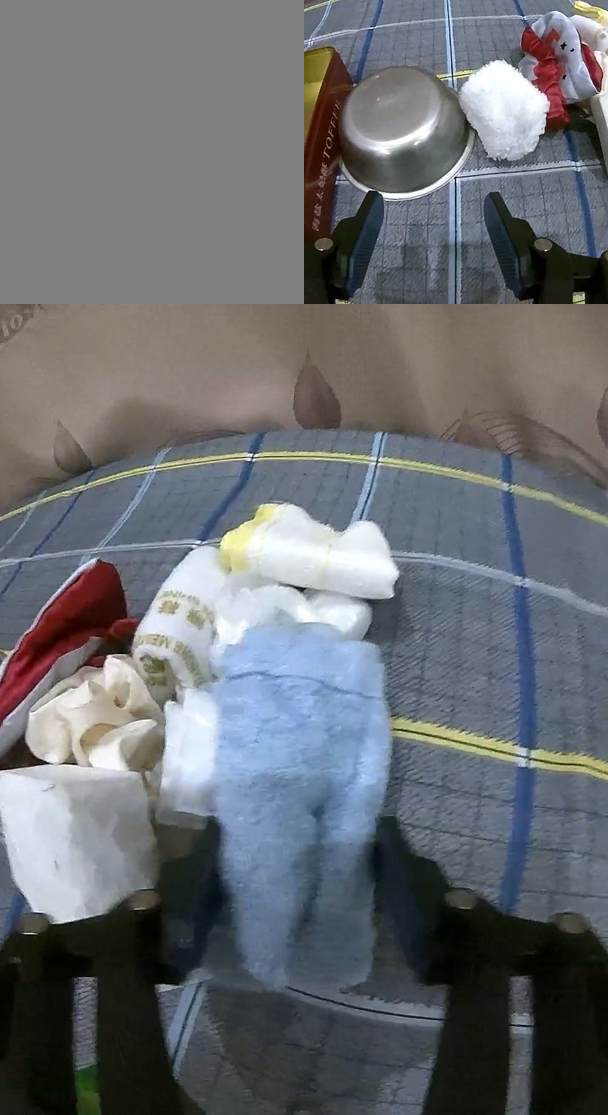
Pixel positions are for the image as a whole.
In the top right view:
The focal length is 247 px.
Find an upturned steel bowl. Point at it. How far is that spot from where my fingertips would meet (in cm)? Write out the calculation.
Where the fingertips would meet: at (432, 194), depth ≈ 13.1 cm
Upturned steel bowl: at (403, 134), depth ≈ 17.4 cm
Forward = object depth − fingertip depth = 17.4 − 13.1 = 4.3 cm
Right of the fingertips ≈ -2.0 cm
Down from the fingertips ≈ -3.1 cm
Total distance = √(forward² + right² + down²) = √(4.3² + (-2.0)² + (-3.1)²) = 5.7 cm
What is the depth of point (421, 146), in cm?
17.5
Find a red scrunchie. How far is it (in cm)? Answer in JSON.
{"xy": [547, 78], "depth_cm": 18.1}
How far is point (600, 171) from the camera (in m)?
0.175
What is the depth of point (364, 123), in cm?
18.2
